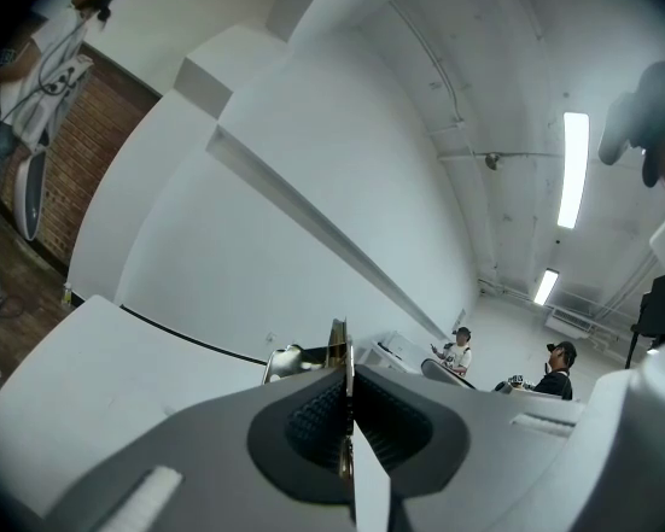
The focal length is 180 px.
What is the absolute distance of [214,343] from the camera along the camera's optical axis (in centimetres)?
130.6

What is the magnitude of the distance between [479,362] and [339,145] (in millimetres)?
4423

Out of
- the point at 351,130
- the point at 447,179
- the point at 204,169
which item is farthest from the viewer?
the point at 447,179

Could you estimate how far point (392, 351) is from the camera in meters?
1.919

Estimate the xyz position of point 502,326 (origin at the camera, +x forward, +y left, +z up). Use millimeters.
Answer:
(2793, -3578, -1257)

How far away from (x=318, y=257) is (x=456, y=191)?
2128mm

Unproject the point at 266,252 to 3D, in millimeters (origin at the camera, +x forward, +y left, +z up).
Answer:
(1378, 512, 104)

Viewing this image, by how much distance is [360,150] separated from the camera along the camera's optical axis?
1358 millimetres

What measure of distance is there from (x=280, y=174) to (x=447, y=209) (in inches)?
83.47

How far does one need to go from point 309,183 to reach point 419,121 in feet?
4.930

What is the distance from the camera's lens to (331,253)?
1.648 m

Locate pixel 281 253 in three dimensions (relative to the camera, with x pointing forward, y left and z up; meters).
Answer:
(1.440, 0.404, 0.098)

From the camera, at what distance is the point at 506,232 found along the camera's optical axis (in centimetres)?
199.1

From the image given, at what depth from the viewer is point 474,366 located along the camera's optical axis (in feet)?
9.187

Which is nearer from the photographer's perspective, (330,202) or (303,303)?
(330,202)

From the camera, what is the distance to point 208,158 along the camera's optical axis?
1.026 meters

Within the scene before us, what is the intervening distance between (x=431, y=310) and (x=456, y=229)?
4.302 feet

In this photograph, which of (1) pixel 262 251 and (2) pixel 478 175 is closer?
(1) pixel 262 251

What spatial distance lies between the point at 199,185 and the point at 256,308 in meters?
1.002

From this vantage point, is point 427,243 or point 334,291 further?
point 427,243

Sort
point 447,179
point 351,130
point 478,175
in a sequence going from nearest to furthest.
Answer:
1. point 351,130
2. point 478,175
3. point 447,179

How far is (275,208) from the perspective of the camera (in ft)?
4.380

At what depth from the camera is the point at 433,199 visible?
194.2 centimetres
